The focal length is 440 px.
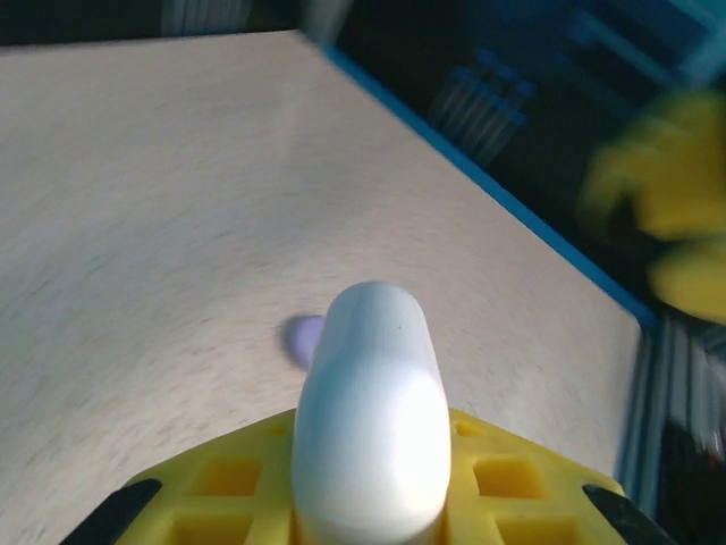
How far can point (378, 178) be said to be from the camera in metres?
0.560

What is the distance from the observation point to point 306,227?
0.451 metres

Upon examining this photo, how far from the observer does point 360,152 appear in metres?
0.580

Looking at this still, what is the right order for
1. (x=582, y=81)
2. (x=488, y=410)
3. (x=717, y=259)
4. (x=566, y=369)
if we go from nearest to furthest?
(x=717, y=259), (x=488, y=410), (x=566, y=369), (x=582, y=81)

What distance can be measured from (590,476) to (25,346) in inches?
12.84

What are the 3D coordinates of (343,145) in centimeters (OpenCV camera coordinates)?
(-2.6, -16.3, 57.4)

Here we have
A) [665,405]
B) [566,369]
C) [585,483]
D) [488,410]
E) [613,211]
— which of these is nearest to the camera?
[585,483]

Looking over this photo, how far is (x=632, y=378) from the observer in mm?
536

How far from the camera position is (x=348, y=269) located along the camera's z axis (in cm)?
44.0

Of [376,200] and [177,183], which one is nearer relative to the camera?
[177,183]

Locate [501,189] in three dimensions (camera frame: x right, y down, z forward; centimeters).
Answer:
(22.4, -13.3, 71.1)

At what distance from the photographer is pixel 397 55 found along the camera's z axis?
0.717m

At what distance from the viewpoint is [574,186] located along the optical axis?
0.656 m

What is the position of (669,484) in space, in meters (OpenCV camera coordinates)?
(0.307, 0.212, 0.437)

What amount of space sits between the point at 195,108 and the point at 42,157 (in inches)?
6.82

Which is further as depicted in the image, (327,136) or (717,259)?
(327,136)

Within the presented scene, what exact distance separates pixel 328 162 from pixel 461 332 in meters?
0.254

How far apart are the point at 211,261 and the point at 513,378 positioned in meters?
0.312

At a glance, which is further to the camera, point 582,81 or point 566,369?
point 582,81

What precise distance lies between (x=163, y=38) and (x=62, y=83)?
0.171 m

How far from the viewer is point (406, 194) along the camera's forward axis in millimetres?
566

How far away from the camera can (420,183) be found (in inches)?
23.52

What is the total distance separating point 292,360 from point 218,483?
0.289 metres
